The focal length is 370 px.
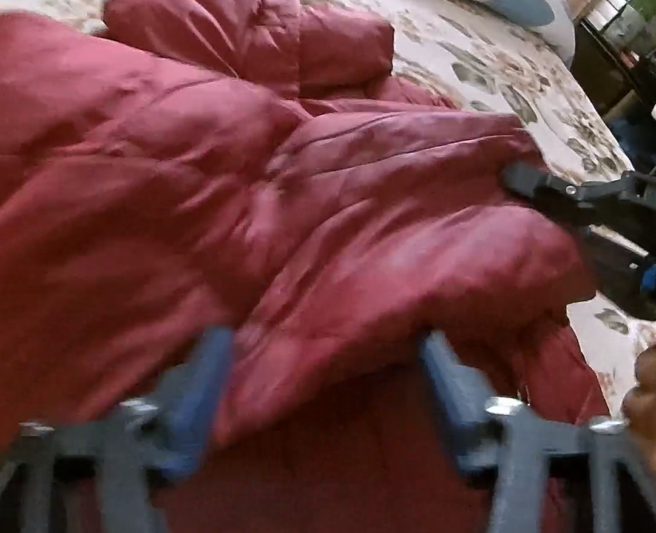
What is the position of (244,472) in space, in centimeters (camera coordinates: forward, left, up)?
(13.5, 3.4, -8.6)

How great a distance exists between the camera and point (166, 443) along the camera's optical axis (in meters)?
0.071

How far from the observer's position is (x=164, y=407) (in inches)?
2.99

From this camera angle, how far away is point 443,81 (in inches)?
16.15

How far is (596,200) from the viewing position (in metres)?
0.138

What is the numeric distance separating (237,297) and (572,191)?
0.159 m

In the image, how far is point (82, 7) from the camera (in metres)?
0.250

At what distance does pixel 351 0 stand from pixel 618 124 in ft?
5.545

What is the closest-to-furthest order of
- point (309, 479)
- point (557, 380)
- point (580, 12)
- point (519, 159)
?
1. point (309, 479)
2. point (519, 159)
3. point (557, 380)
4. point (580, 12)

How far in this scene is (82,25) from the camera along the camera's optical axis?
0.242 m

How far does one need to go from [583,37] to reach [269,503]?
2.187 metres

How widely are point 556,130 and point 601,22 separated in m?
1.566

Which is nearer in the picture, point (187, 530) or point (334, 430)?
point (187, 530)

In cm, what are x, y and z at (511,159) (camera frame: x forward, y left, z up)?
(17.8, -9.8, 5.5)

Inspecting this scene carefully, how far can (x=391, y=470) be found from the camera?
158mm

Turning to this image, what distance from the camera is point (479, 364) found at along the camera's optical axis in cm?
20.6

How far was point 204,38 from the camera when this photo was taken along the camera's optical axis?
22.2 centimetres

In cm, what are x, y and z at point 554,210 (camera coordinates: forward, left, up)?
(16.1, -11.3, 2.6)

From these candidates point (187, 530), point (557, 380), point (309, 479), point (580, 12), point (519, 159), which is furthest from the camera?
point (580, 12)

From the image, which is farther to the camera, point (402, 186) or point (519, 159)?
point (519, 159)

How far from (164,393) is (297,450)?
8.8 cm

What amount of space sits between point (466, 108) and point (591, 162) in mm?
299

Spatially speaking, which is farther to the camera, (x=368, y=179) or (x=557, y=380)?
(x=557, y=380)
